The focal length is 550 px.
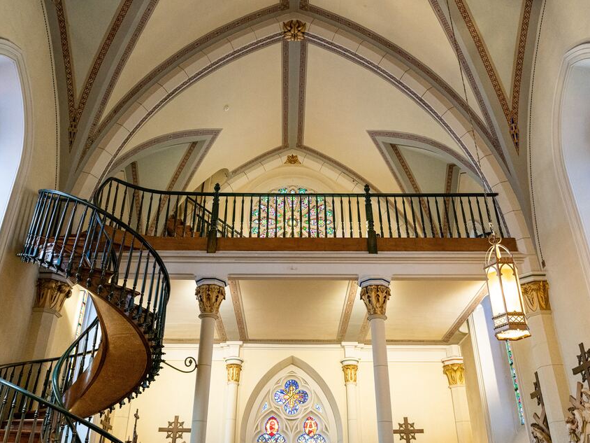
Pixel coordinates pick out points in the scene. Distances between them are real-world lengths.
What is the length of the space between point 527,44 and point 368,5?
2676 millimetres

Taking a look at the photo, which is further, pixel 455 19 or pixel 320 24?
pixel 320 24

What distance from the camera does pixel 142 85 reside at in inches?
360

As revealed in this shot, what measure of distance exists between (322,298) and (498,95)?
434 cm

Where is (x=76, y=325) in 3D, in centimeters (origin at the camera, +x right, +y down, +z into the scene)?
(-401, 191, 1009)

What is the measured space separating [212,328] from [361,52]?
5.44 m

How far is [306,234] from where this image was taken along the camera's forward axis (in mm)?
12916

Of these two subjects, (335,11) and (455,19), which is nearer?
(455,19)

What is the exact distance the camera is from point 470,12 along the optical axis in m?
8.03

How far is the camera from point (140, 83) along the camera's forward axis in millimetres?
9094

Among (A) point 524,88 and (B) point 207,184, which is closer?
(A) point 524,88

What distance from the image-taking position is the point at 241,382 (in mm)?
11421

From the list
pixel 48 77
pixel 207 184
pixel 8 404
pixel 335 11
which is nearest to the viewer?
pixel 8 404

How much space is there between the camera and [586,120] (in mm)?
7401

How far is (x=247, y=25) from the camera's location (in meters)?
9.87

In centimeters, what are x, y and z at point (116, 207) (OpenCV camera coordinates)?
(-347, -27, 1067)

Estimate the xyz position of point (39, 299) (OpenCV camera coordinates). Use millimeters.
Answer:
(-3517, 1078, 7566)

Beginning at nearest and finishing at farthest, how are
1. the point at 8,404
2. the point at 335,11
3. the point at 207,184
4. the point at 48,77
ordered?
the point at 8,404 < the point at 48,77 < the point at 335,11 < the point at 207,184

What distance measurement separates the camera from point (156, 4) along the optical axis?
8.21 m

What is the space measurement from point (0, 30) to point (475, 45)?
253 inches

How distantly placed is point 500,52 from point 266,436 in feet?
27.7

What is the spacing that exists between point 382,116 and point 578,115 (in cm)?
409

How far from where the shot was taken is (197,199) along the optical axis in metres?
12.6
